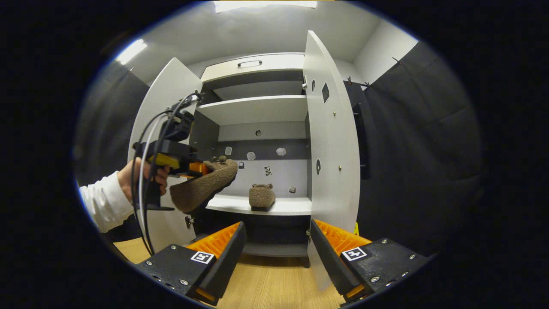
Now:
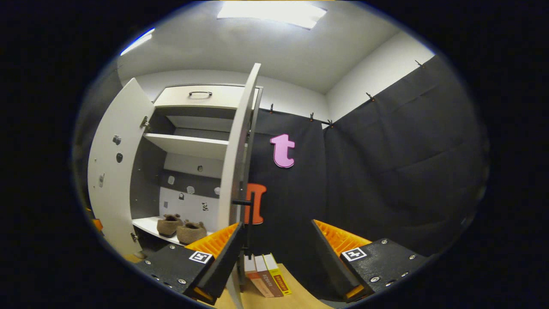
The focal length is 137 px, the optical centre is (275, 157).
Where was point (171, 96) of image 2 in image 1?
[217, 70]
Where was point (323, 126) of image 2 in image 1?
[362, 88]
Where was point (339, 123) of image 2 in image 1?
[377, 84]
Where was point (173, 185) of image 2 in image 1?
[230, 155]
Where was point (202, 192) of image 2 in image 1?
[263, 156]
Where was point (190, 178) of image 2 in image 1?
[249, 145]
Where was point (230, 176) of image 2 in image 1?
[343, 90]
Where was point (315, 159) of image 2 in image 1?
[363, 118]
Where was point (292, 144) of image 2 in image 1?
hidden
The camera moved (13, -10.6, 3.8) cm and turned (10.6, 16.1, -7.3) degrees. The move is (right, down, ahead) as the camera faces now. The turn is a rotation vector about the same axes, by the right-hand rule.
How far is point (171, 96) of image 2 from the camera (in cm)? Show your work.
Same point in image 1: (217, 70)
Lens distortion: too large to triangulate
Depth ≈ 45.8 cm
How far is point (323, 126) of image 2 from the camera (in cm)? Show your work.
Same point in image 1: (362, 88)
Lens distortion: too large to triangulate
Depth ≈ 122.2 cm
